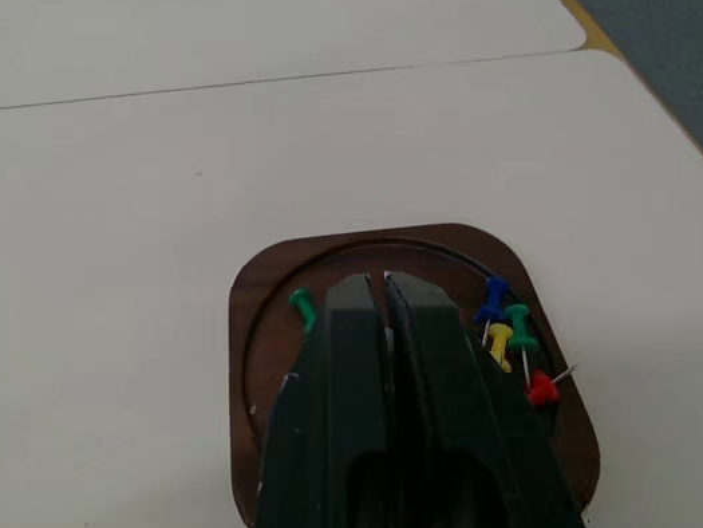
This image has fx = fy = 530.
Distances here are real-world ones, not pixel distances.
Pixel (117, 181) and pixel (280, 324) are 104 mm apart.
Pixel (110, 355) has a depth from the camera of 165 mm.
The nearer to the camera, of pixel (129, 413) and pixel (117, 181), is pixel (129, 413).
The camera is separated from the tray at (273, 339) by 159 mm.
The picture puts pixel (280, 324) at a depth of 162 mm.
